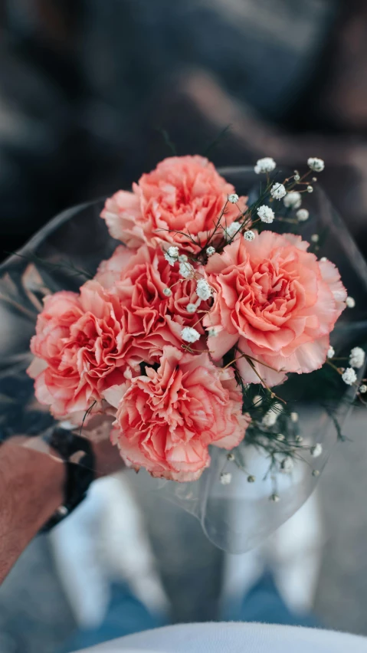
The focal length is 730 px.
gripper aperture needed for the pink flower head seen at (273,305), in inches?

About 2.7in.

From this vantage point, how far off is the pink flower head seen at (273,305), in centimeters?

Close to 34.3cm.

